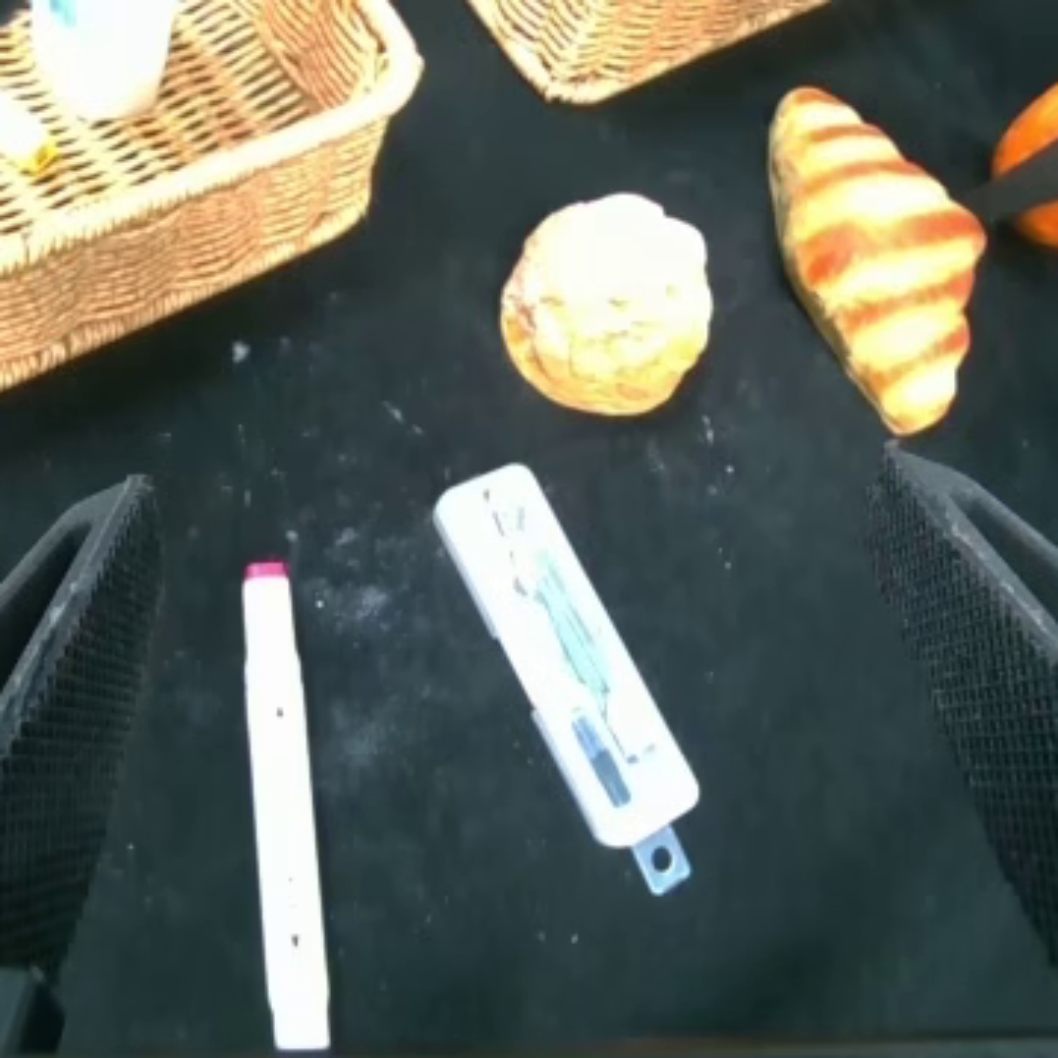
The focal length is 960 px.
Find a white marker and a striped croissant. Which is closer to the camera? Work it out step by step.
White marker: at (272, 676), depth ≈ 27.8 cm
Striped croissant: at (882, 246), depth ≈ 36.9 cm
Compare the depths: 27.8 < 36.9
Closer: white marker
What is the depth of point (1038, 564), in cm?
9.7
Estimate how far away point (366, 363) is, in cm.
33.5
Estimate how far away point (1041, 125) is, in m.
0.417
